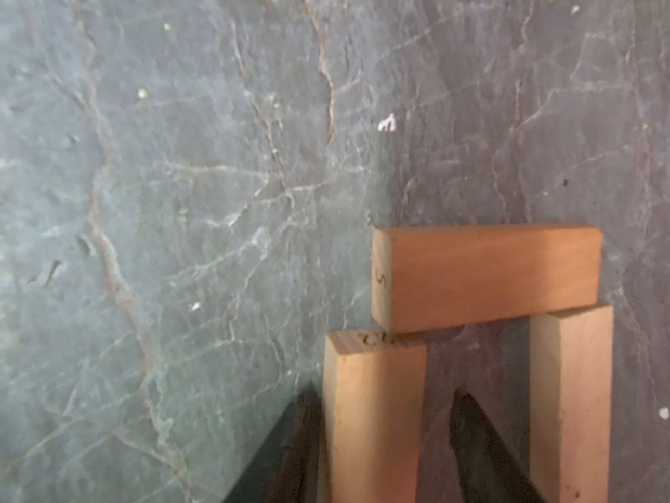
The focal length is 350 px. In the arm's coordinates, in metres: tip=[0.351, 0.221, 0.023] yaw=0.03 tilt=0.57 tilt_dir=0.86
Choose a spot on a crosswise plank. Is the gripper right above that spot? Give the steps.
Crosswise plank: pixel (486, 272)
Spot straight below the gripper: (379, 418)
Gap right in the image ≈ 0.032 m
Gap up in the image ≈ 0.036 m
Image right, in the arm's axes = (cos(yaw), sin(yaw)) = (cos(0.03), sin(0.03)) = (1.000, 0.030)
Image up, in the arm's axes = (-sin(yaw), cos(yaw)) = (-0.030, 1.000)
Move = gap right · image right + gap up · image up = 0.032 · (1.000, 0.030) + 0.036 · (-0.030, 1.000) = (0.031, 0.037) m
New position = tip + move = (0.351, 0.221) + (0.031, 0.037) = (0.382, 0.258) m
Distance to move = √(0.031² + 0.037²) = 0.048 m
Lined up (within 0.02 m)? 0.048 ≥ 0.02, so no
